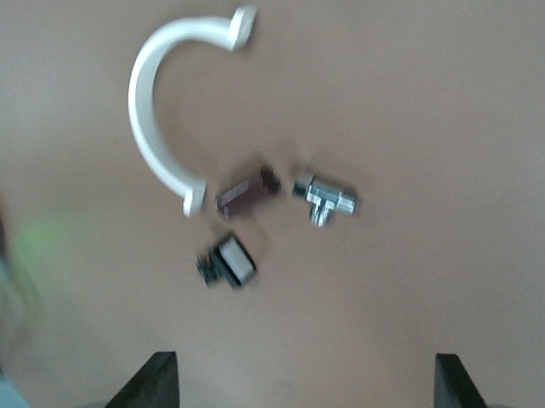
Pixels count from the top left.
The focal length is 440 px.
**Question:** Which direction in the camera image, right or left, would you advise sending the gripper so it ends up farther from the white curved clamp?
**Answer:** Right.

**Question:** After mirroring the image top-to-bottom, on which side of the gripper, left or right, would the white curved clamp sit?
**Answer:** Left.

